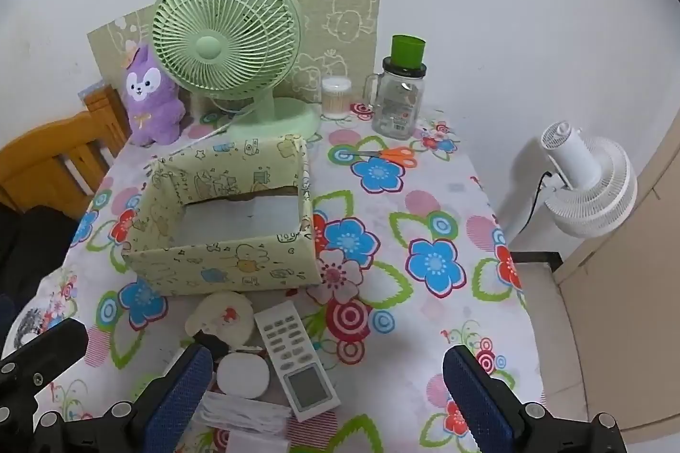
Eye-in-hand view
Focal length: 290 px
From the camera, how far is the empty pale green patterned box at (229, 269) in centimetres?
27.5cm

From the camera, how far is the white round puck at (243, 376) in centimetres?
26.8cm

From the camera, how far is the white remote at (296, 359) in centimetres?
27.4cm

